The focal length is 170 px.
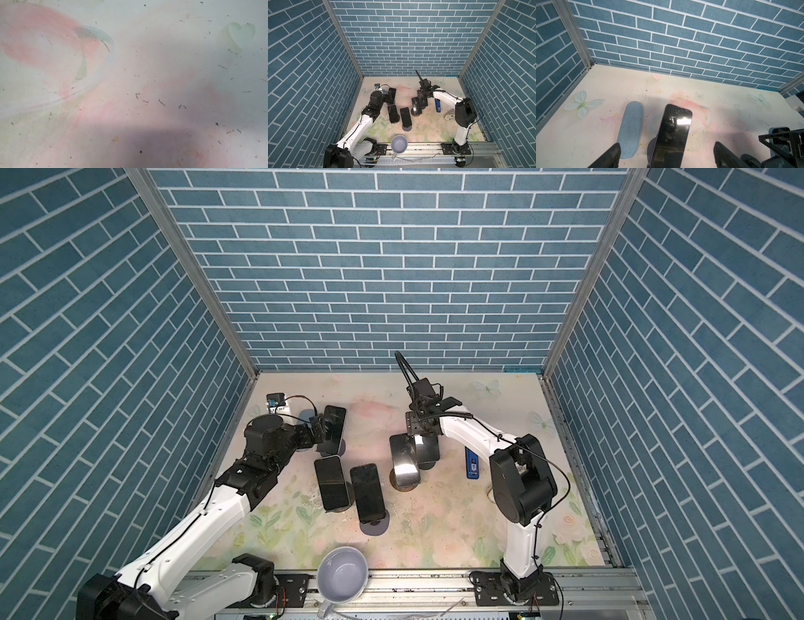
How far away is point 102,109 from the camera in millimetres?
208

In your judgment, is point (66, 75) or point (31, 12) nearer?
point (66, 75)

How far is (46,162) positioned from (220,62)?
24.0cm

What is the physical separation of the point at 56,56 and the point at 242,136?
0.25 meters

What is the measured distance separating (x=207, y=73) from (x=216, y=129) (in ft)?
0.21

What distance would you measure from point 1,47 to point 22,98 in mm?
71

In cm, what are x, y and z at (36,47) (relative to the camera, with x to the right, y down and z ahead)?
(-12.2, -4.0, 24.3)

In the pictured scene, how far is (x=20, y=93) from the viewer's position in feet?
0.76

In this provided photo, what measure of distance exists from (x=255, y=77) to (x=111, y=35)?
18.7cm

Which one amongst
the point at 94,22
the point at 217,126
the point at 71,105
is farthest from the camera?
the point at 94,22

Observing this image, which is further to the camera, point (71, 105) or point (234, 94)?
point (71, 105)

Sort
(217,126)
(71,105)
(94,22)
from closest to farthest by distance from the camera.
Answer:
(217,126) → (71,105) → (94,22)

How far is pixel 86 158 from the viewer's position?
196 mm

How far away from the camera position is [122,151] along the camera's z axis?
7.51 inches

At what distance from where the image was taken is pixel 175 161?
0.18 m

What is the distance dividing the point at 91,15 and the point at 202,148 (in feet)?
0.69

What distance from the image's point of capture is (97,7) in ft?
0.80

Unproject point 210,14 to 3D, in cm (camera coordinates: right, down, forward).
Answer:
(10.0, -8.2, 21.7)

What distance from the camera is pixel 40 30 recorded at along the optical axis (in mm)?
249

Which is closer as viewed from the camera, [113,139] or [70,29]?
[113,139]

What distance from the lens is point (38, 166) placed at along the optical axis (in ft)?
0.67

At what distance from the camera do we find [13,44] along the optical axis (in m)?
0.25

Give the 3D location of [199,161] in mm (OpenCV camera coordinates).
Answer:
(76, 83, 173)
